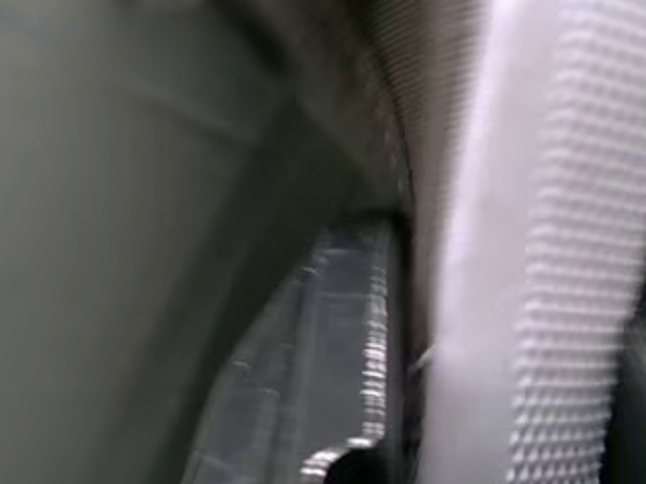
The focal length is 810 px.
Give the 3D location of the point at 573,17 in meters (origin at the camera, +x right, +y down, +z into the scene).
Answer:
(0.020, -0.018, 0.063)

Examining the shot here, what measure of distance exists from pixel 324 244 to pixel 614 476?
0.034 metres

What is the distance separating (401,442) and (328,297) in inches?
0.58

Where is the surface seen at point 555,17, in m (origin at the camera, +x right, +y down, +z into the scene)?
(0.019, -0.018, 0.063)

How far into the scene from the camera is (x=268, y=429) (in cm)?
6.1

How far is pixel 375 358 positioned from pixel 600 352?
0.061 ft

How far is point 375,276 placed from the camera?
0.073m

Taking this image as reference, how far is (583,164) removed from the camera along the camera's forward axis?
0.208 feet

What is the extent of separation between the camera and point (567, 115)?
0.206ft

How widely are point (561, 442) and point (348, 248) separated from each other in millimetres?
26

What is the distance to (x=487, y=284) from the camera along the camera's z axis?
0.210 ft

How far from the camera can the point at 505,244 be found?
2.50 inches

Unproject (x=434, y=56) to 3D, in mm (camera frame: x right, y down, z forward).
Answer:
(10, -16, 70)

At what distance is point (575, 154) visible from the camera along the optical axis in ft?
0.207

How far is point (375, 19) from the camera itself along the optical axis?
0.081 meters

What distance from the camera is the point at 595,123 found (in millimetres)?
64
